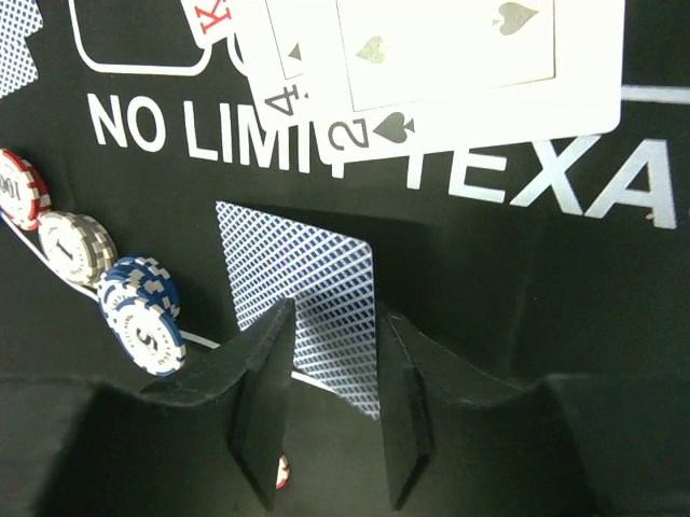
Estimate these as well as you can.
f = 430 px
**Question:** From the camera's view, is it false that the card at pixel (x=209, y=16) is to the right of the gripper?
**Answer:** Yes.

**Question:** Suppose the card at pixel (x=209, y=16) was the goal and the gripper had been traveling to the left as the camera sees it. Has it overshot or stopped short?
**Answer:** Stopped short.

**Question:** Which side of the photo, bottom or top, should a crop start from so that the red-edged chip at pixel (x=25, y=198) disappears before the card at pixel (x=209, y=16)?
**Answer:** Bottom.

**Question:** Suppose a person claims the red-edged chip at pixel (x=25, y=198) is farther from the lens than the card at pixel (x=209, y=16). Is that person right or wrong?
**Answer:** Right.

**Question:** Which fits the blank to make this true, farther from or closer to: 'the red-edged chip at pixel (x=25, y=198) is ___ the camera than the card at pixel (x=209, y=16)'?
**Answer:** Farther from.

